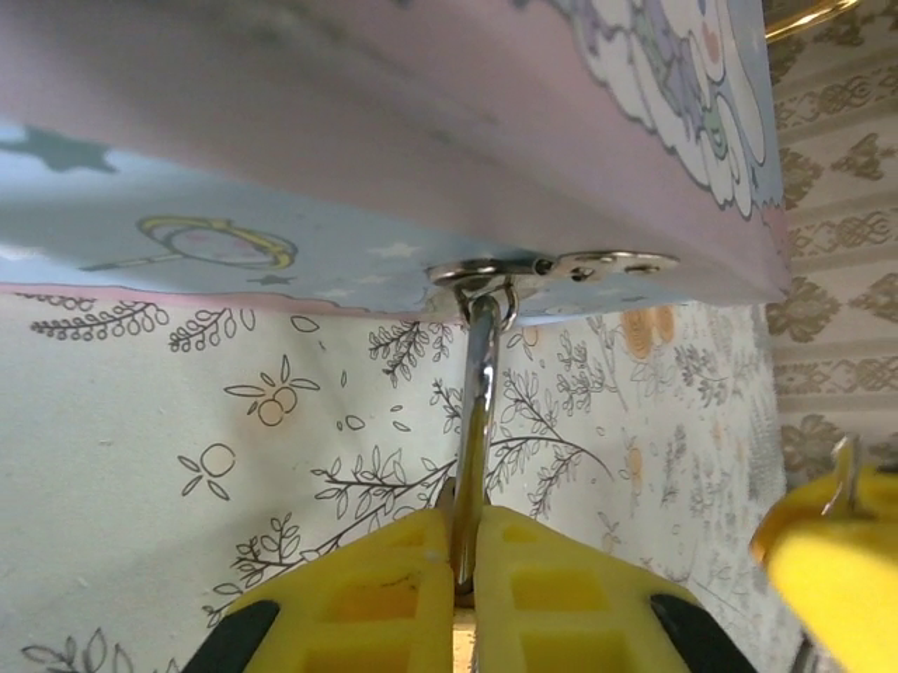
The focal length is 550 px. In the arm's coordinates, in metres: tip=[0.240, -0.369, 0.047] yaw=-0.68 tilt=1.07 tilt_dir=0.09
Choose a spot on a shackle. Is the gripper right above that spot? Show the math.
Shackle: pixel (479, 408)
Going straight down, the gripper lands at: (347, 525)
Error right in the picture ≈ -0.016 m (as if seen from straight overhead; perspective puts the point's pixel right of the landing spot)
Error up in the picture ≈ 0.020 m
Picture right, in the arm's axes = (cos(yaw), sin(yaw)) = (cos(-0.68), sin(-0.68)) = (0.778, -0.629)
Picture up, in the arm's axes = (-sin(yaw), cos(yaw)) = (0.629, 0.778)
Move = error right × picture right + error up × picture up = -0.016 × (0.778, -0.629) + 0.020 × (0.629, 0.778) = (0.000, 0.026) m
New position = tip + move = (0.240, -0.369) + (0.000, 0.026) = (0.240, -0.343) m
Distance to move = √(0.000² + 0.026²) = 0.026 m
Lined up (within 0.02 m)? 0.026 ≥ 0.02, so no
